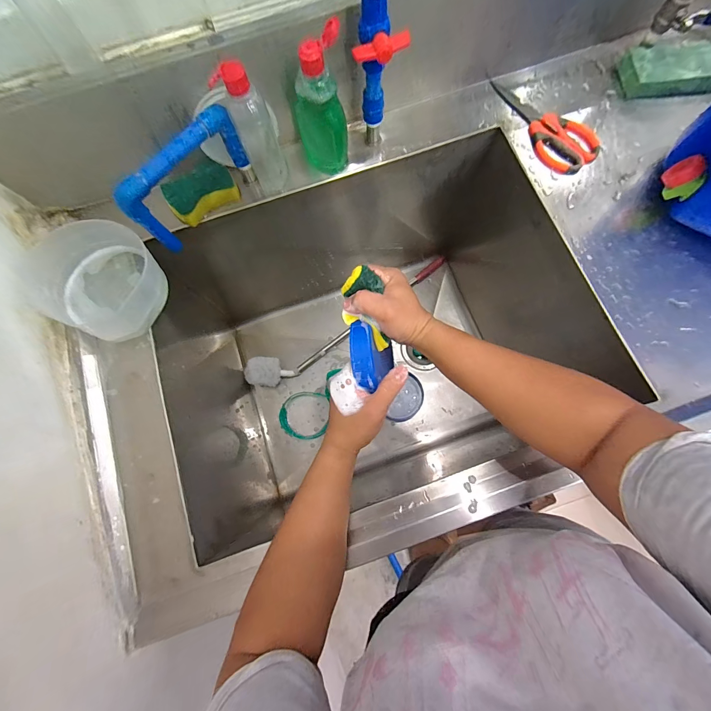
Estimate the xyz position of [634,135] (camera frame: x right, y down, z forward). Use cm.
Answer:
(43.8, -34.6, 49.8)

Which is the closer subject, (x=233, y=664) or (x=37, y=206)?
(x=233, y=664)

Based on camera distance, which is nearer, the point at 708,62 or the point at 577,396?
the point at 577,396

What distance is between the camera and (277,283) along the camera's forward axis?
2.989 ft

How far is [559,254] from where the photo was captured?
47.0 cm

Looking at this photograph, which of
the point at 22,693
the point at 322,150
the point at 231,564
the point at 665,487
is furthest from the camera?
the point at 322,150

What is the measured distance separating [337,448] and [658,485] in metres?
0.261

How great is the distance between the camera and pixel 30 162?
0.440 m

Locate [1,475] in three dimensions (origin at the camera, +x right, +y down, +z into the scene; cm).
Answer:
(-33.9, 11.5, 30.3)

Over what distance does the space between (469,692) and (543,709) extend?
4.1cm

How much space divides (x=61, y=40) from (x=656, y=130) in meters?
0.804

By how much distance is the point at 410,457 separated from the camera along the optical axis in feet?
2.508

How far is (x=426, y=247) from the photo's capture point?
87.3cm

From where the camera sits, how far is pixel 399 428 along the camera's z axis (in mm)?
760

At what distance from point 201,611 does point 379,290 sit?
408 millimetres

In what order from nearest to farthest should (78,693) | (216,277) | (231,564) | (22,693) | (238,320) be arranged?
(22,693) → (78,693) → (231,564) → (216,277) → (238,320)

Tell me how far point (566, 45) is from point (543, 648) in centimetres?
79.0

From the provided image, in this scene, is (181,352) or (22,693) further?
(181,352)

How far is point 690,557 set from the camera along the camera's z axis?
18.0 centimetres

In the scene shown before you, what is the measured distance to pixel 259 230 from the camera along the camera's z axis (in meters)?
0.823

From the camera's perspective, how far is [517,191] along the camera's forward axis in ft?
1.665

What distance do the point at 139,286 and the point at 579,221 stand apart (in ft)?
2.044

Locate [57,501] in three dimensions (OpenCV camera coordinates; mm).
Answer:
(-327, 160, 347)
